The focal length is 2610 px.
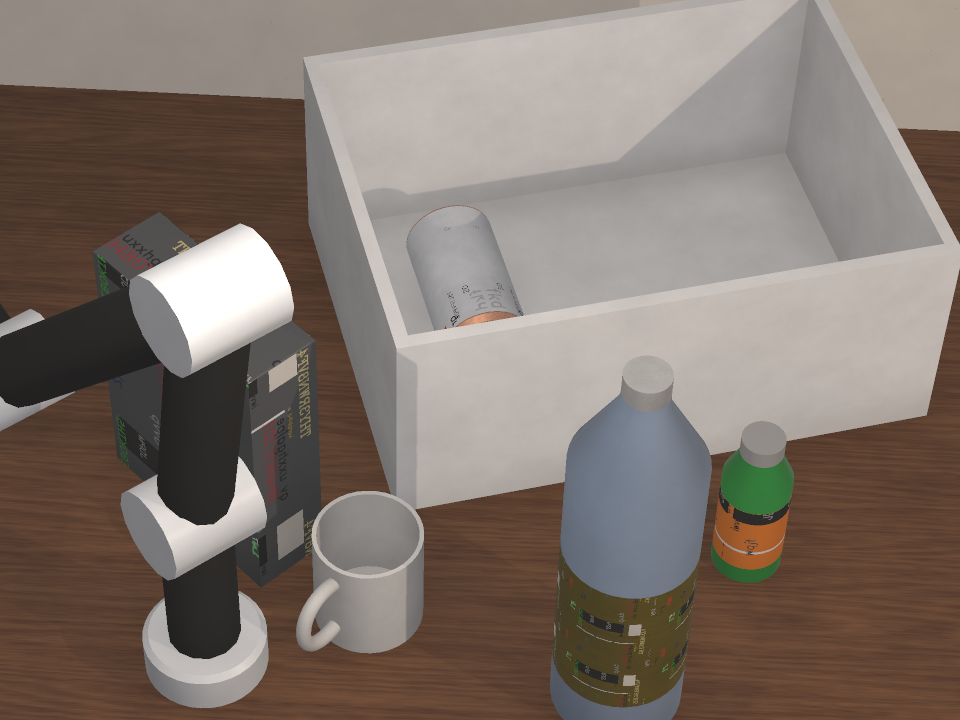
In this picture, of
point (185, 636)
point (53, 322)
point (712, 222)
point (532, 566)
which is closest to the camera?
point (53, 322)

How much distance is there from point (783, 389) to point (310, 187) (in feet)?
1.322

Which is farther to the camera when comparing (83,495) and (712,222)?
(712,222)

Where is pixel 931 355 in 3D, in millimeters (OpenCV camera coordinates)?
(323, -3, 1870)

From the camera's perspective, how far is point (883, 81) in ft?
7.429

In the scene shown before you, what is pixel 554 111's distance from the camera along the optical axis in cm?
200.7

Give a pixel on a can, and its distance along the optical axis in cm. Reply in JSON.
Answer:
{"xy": [461, 268], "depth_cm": 191.6}

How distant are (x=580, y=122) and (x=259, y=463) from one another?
46.1 cm

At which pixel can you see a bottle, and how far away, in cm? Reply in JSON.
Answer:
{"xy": [629, 553], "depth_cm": 157.2}

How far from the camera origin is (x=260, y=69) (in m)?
2.287

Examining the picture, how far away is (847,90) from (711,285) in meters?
0.255

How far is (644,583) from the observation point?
1594 mm

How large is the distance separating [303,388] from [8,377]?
0.190m

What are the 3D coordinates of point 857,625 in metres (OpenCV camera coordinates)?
(0.258, 0.182, 1.788)

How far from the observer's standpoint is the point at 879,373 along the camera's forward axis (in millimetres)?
1870

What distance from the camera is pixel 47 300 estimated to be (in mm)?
1979

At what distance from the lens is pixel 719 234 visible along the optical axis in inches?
80.31

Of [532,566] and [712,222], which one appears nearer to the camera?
[532,566]

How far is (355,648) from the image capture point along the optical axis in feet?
5.774
